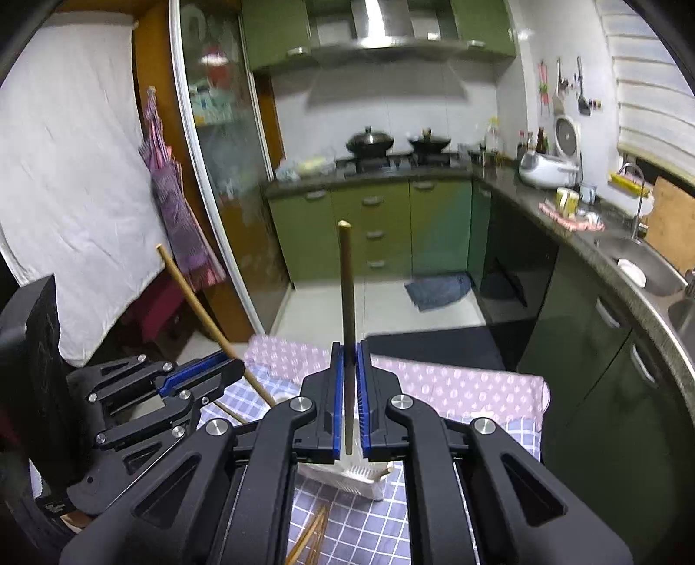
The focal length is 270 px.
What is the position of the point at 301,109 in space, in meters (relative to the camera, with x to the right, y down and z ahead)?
(-0.328, -1.334, 1.673)

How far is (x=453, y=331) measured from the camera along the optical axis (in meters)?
1.449

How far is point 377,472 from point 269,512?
0.200 meters

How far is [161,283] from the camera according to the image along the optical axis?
3.830ft

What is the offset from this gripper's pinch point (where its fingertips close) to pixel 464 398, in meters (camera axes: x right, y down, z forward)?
(0.200, 0.152, 0.265)

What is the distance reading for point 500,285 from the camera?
1.220 m

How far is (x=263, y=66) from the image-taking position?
1.209m

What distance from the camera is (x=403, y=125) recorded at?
1.694 m

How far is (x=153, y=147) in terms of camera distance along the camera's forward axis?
0.855 meters

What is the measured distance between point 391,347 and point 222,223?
107.9 cm

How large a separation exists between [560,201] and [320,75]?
1.761m

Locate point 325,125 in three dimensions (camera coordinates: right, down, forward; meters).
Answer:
(-0.151, -1.206, 1.736)

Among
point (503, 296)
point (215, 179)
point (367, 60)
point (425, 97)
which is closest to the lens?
point (215, 179)

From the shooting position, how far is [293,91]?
159.3 cm

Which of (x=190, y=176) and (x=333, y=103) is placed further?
(x=333, y=103)

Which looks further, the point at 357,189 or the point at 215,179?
the point at 357,189

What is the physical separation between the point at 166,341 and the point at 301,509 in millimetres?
1461

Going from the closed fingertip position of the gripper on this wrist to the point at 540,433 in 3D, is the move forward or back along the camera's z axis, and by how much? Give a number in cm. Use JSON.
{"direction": "forward", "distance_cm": 17.9}

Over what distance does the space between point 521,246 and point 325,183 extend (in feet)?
3.652

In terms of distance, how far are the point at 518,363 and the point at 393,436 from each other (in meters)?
1.269

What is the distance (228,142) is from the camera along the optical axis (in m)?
1.160

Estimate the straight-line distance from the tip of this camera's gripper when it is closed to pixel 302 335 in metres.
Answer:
1.542

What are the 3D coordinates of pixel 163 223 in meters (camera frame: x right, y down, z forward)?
(-0.886, -0.312, 1.061)

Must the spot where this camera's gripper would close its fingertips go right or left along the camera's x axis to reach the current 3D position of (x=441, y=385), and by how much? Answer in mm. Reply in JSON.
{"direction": "right", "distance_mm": 167}

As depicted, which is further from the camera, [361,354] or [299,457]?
[361,354]

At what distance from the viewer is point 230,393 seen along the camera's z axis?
1.542 feet

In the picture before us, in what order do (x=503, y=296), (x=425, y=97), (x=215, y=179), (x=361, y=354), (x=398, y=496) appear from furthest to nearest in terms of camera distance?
(x=425, y=97)
(x=503, y=296)
(x=215, y=179)
(x=398, y=496)
(x=361, y=354)
